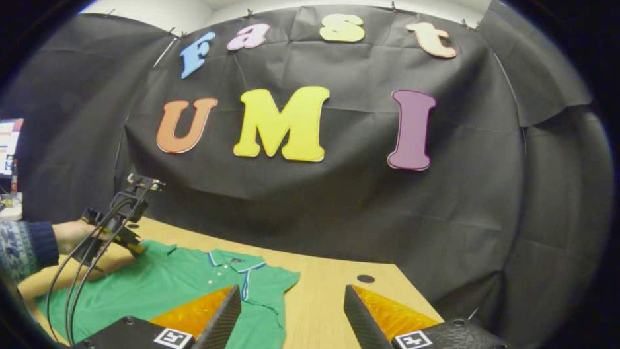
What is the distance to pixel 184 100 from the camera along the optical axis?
0.816 meters

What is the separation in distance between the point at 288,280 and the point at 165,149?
0.795 metres

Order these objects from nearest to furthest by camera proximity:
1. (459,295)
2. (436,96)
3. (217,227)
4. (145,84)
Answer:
(459,295)
(436,96)
(217,227)
(145,84)

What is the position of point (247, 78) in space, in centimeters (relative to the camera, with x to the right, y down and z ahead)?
(-25.7, -48.0, 79.5)

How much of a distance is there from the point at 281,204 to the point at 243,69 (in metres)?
0.696

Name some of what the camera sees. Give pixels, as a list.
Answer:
- dark knitted sleeve (19, 247)

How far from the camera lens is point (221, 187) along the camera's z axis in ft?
2.441

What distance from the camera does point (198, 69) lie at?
841mm

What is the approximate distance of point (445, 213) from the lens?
1.870 ft

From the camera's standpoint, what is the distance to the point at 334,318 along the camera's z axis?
12.58 inches

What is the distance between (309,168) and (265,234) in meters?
0.315

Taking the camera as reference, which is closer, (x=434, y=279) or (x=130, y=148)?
(x=434, y=279)

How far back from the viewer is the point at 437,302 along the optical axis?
0.487m

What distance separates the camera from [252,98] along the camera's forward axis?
77.8 cm

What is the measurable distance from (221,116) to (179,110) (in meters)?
0.250

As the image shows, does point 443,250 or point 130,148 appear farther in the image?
point 130,148

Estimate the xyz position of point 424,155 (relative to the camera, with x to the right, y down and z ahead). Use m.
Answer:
(0.370, -0.081, 0.611)

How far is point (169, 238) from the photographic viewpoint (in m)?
0.579
